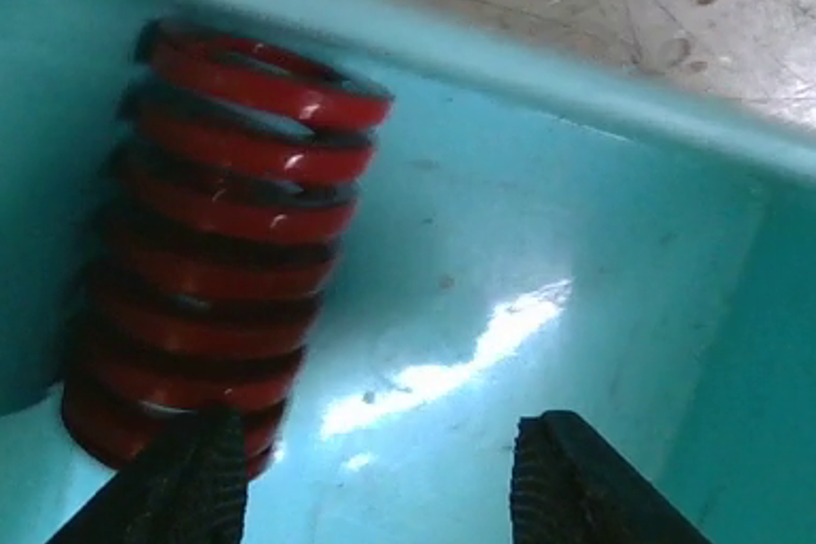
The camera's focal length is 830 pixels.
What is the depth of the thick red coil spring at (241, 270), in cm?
10.1
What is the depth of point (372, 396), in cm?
12.8
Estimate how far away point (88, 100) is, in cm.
11.7
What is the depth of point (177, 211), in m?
0.096
